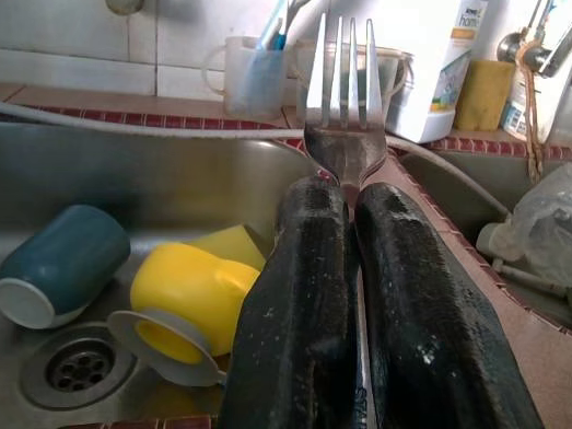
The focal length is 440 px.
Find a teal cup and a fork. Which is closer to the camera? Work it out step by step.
Teal cup: pixel (53, 276), depth: about 35.7 cm
Fork: pixel (343, 125), depth: about 13.6 cm
Comparison: 13.6 < 35.7
Answer: fork
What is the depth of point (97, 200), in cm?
44.9
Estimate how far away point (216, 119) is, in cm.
46.4
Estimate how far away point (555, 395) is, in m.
0.201
